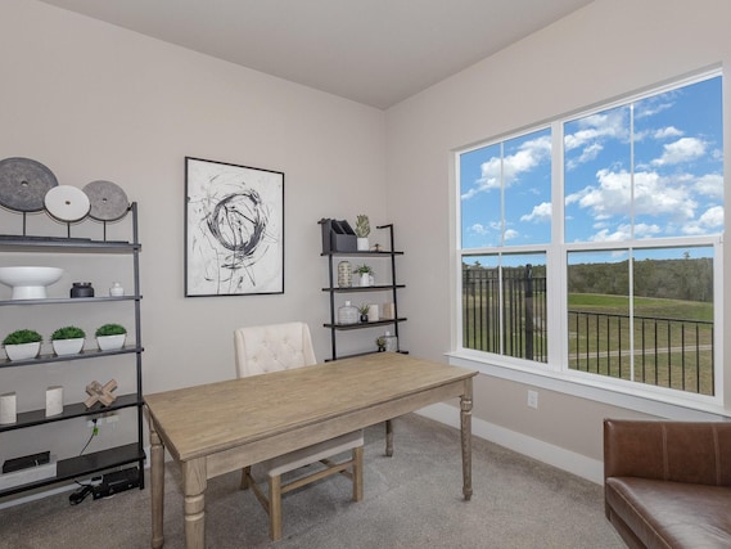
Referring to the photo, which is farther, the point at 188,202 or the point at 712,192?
the point at 188,202

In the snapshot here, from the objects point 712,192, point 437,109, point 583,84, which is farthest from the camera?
point 437,109

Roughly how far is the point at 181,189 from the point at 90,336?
1117mm

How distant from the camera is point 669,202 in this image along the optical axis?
85.4 inches

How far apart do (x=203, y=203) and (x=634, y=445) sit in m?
2.87

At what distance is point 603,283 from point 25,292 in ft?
10.7

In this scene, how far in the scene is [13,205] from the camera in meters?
2.08

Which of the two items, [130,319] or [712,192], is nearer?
[712,192]

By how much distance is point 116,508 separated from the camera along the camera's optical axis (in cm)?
216

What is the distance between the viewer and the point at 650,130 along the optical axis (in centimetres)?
225

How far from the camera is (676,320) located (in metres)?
2.17

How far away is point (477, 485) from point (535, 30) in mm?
2933

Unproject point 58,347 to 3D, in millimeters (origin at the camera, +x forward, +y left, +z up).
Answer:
(2193, 1696, -404)

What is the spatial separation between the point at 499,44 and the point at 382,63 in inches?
33.8

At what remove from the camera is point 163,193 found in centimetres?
273

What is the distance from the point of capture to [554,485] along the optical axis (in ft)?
7.56

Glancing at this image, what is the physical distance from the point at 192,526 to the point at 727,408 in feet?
7.86

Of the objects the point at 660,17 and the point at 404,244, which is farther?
the point at 404,244

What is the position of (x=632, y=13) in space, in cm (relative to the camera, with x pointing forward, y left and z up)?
(219, -150, 146)

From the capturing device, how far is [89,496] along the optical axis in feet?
7.43

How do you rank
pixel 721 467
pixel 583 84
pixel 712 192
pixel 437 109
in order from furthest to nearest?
pixel 437 109
pixel 583 84
pixel 712 192
pixel 721 467

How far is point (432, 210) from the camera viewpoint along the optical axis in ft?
11.3

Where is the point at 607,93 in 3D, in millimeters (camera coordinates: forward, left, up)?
(2317, -1430, 1072)
